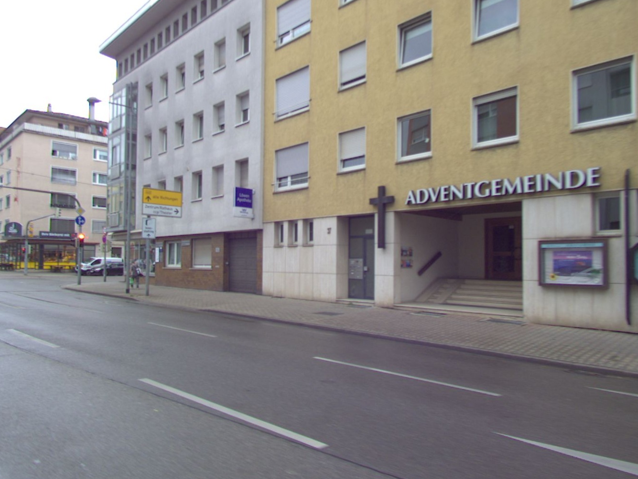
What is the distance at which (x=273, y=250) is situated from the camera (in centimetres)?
1945

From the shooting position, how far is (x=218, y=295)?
68.0ft

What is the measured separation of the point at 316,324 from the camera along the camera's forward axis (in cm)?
1261

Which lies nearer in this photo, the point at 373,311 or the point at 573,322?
the point at 573,322

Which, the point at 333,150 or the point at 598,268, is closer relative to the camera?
the point at 598,268

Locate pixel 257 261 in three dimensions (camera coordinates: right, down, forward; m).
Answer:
(-2.65, 0.94, 20.22)

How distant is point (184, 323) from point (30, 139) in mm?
48731

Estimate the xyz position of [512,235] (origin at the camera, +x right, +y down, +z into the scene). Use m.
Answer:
(8.27, -0.18, 21.28)

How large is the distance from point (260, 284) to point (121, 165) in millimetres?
14418

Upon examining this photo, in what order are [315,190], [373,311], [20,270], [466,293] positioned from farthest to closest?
[20,270] → [315,190] → [466,293] → [373,311]

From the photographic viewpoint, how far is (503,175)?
42.3 ft

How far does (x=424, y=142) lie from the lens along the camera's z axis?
56.4ft

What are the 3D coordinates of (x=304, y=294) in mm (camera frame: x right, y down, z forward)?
(-561, 2014, 18013)

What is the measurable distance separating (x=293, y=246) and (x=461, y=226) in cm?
642

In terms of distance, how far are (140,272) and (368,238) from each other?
13684mm

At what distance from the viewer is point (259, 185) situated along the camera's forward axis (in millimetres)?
19929

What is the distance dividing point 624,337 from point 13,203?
5887cm

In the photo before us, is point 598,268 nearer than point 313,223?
Yes

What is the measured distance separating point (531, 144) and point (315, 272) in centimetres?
833

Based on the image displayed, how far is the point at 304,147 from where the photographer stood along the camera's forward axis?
18.5 metres

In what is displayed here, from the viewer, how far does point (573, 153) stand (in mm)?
11784

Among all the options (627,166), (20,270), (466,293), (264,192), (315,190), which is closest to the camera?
(627,166)

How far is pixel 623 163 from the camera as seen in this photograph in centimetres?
1107
